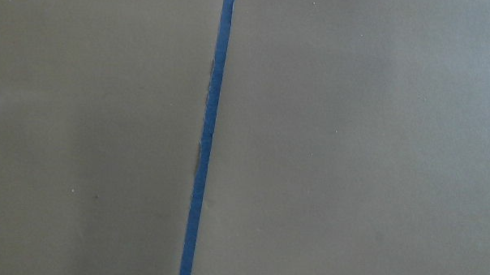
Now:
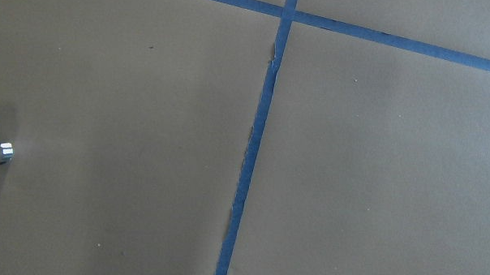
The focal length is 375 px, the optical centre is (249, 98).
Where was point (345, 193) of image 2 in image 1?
[312, 117]
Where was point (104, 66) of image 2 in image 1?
[57, 13]
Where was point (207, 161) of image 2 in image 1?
[171, 98]
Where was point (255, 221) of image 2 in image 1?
[224, 153]
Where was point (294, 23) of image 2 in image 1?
out of view
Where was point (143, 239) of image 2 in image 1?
[116, 181]
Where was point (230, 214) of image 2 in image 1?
[200, 149]
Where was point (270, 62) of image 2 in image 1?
out of view
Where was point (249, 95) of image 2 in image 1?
[207, 28]
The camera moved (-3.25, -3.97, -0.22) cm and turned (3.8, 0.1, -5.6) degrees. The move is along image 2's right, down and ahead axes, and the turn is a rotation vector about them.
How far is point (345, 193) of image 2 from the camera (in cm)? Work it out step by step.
In image 1: (312, 117)
Lens distortion: small
With the camera's turn undone = (312, 117) rotated by (-3.8, -0.1, 5.6) degrees = (308, 148)
Shift in y = 148 - 193 = -45 px
Pixels from centre = 148 - 98 = 50 px
Depth = (focal length * move down - pixels from centre * move ahead) / shift = (375 * (-3.97) - 50 * (-0.22)) / (-45) = (-1488.75 - (-11)) / (-45) = -1477.75 / (-45) = 32.8 cm
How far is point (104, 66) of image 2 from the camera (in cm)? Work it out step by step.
In image 1: (57, 13)
Lens distortion: small
With the camera's turn undone = (57, 13) rotated by (-3.8, -0.1, 5.6) degrees = (67, 21)
Shift in y = 21 - 66 = -45 px
Pixels from centre = 21 - 98 = -77 px
Depth = (focal length * move down - pixels from centre * move ahead) / shift = (375 * (-3.97) - (-77) * (-0.22)) / (-45) = (-1488.75 - 16.94) / (-45) = -1505.69 / (-45) = 33.5 cm
